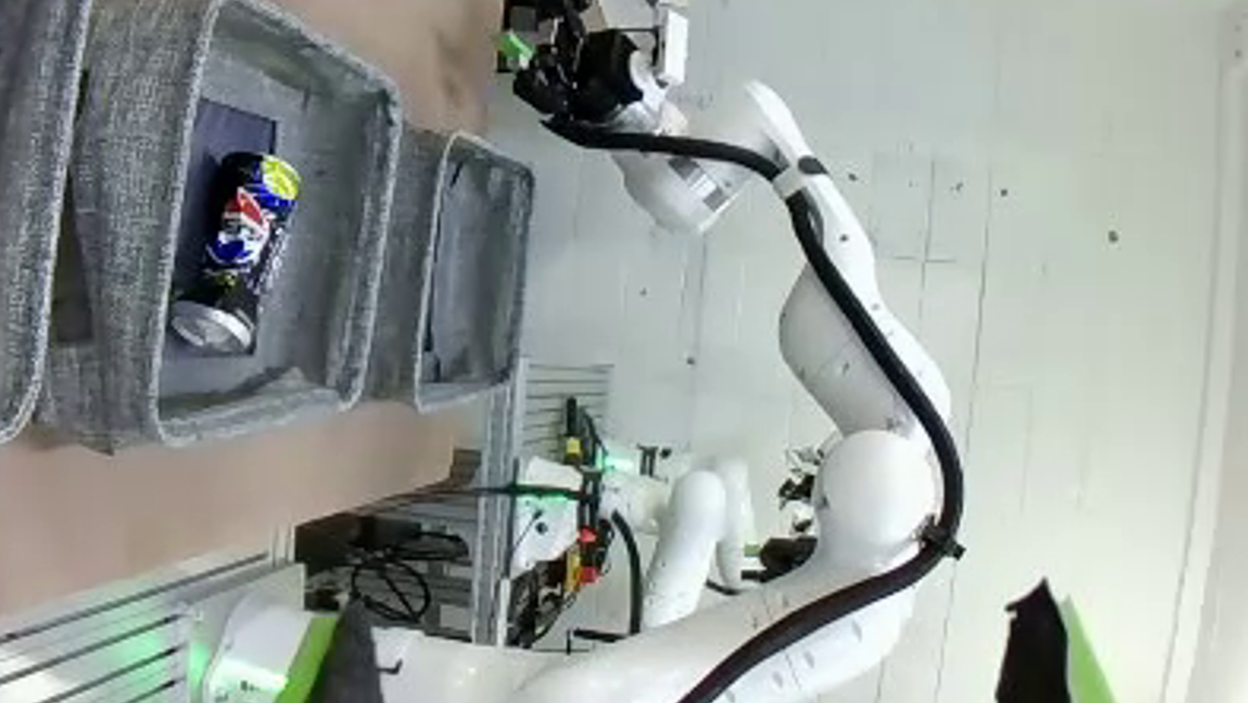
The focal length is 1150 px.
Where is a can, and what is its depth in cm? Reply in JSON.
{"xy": [216, 315], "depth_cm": 62.1}
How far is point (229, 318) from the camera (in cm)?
62.6
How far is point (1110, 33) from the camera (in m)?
3.448
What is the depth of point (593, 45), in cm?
110.6
